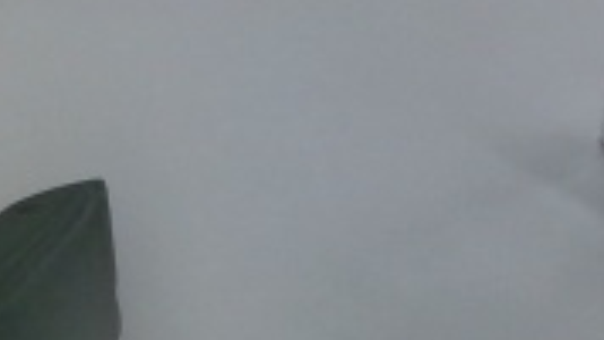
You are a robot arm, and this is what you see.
depth excess of the spot at pixel (59,93) over the spot at pixel (178,277):
8cm
range the spot at pixel (463,56) to the spot at pixel (514,338):
13cm
the spot at pixel (341,22) camera distance:
30cm
the spot at pixel (578,32) depth:
28cm
the spot at pixel (463,56) z-depth:
27cm
extra depth of the spot at pixel (310,76) over the spot at pixel (514,338):
9cm
